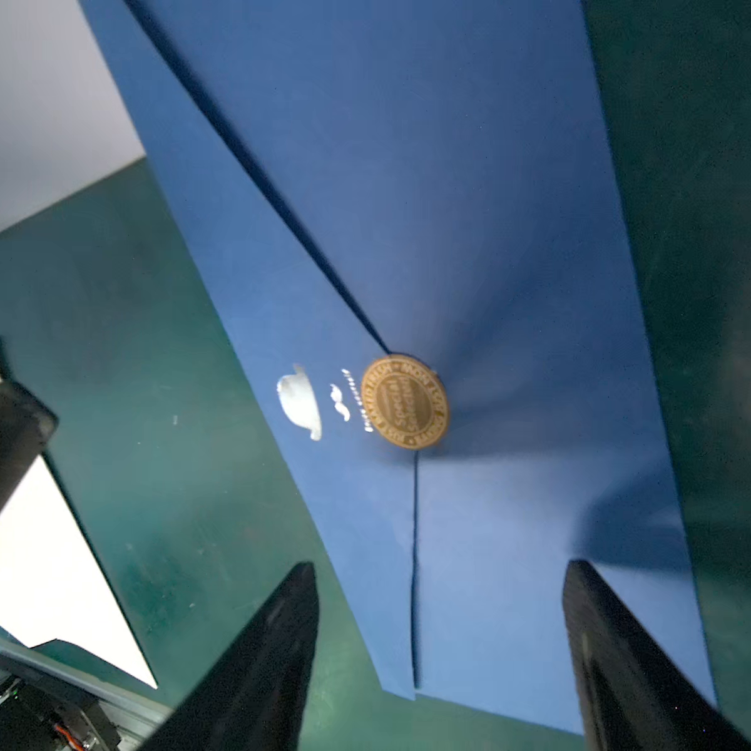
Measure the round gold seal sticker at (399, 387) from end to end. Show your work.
Real span ≈ 2.6 cm
Endpoints: (387, 355), (422, 448)
Span in the image = √((422 − 387)² + (448 − 355)²) = 99 px
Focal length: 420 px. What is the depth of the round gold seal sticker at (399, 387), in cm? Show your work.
Depth = focal length × real span / span in the image = 420 × 2.6 / 99 = 11.0 cm
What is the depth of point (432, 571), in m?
0.13
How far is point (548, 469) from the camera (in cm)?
10.1
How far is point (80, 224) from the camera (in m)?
0.14
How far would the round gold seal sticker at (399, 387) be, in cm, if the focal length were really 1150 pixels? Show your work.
Depth = focal length × real span / span in the image = 1150 × 2.6 / 99 = 30.2 cm
